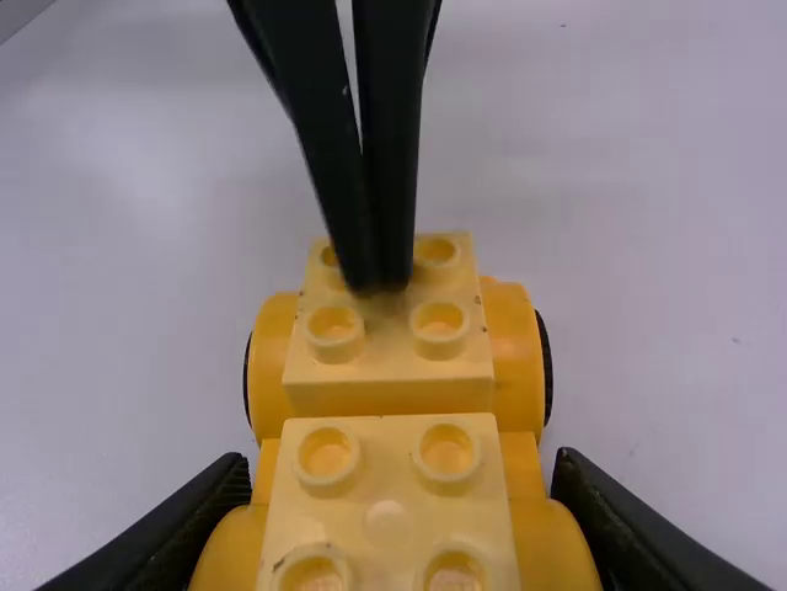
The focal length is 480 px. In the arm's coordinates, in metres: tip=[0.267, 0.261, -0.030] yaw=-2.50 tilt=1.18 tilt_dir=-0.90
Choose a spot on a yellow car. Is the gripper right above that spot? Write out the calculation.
Yellow car: pixel (387, 383)
Where the gripper would land: (398, 478)
Error right in the image ~ 0.001 m
Error up in the image ~ 0.001 m
Image right, in the arm's axes = (cos(yaw), sin(yaw)) = (cos(-2.50), sin(-2.50)) = (-0.801, -0.598)
Image up, in the arm's axes = (-sin(yaw), cos(yaw)) = (0.598, -0.801)
Move = error right * image right + error up * image up = 0.001 * (-0.801, -0.598) + 0.001 * (0.598, -0.801) = (0.000, -0.001) m
Goal = tip + move = (0.267, 0.261) + (0.000, -0.001) = (0.267, 0.260) m
Distance to move = sqrt(0.000**2 + (-0.001)**2) = 0.001 m
Lined up (within 0.02 m)? 0.001 < 0.02, so yes
